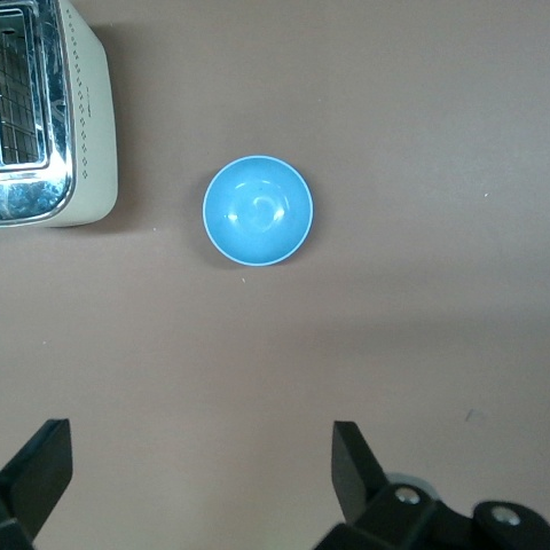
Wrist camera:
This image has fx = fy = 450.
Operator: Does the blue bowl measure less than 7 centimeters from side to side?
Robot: no
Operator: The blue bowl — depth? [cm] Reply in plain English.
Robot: Looks like 58.0 centimeters.
